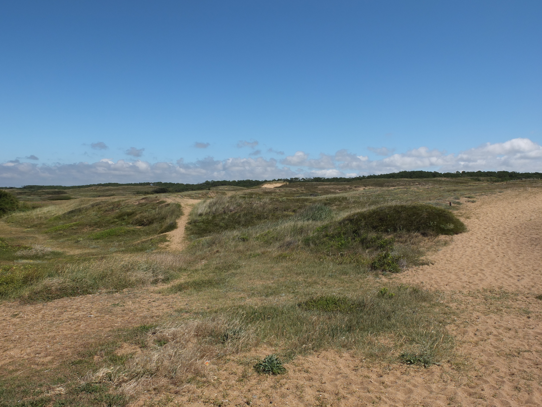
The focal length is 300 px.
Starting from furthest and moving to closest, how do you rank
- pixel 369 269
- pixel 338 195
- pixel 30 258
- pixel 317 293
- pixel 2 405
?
pixel 338 195
pixel 30 258
pixel 369 269
pixel 317 293
pixel 2 405

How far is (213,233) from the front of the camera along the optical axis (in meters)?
23.5

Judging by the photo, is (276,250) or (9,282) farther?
(276,250)

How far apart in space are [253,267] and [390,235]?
7410mm

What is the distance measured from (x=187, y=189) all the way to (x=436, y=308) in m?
71.3

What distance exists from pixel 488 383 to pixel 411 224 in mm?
12160

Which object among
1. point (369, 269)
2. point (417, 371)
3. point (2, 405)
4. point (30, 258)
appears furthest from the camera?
point (30, 258)

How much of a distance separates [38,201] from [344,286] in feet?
198

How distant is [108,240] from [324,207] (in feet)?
54.7

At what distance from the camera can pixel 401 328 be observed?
20.7 ft

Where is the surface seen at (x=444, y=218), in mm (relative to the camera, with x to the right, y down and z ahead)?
(9326, 819, 16266)

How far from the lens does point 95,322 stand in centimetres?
691

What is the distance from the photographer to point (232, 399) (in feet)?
13.5

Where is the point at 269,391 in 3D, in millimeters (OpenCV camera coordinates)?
(-24, 2666, 4301)

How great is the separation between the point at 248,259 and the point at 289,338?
27.5 ft

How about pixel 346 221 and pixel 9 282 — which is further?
pixel 346 221

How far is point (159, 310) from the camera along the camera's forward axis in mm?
7859

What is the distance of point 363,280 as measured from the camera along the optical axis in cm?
1052

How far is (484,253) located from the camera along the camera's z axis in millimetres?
12711

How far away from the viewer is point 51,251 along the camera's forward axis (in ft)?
57.4

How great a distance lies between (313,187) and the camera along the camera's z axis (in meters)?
58.6

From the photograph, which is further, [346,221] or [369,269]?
[346,221]

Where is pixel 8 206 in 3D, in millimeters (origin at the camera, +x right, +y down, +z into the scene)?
(-29525, 373, 34000)
